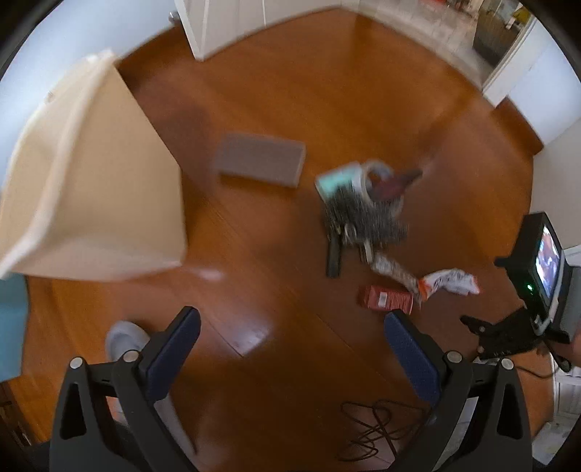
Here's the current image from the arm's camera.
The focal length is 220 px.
How far is the flat grey rectangular box at 260,160 to the glossy brown wooden floor at 298,91?
A: 0.211 metres B: 0.440 metres
A

i need the depth for the glossy brown wooden floor at 298,91
A: 0.222 metres B: 0.400 metres
B

closer one? the spot at pixel 472,211 / the spot at pixel 167,167
A: the spot at pixel 472,211 B: the spot at pixel 167,167
B

Which of the two, the spot at pixel 146,334 or the spot at pixel 428,180, is further from the camera?
A: the spot at pixel 146,334 B: the spot at pixel 428,180
B

Please compute the straight-line distance between the spot at pixel 472,211 and the spot at pixel 304,322.
A: 2.772 metres B: 1.473 metres C: 0.416 metres D: 0.782 metres
C

camera to the flat grey rectangular box at 260,160 distance pls
A: 0.565 metres B: 0.344 metres
B

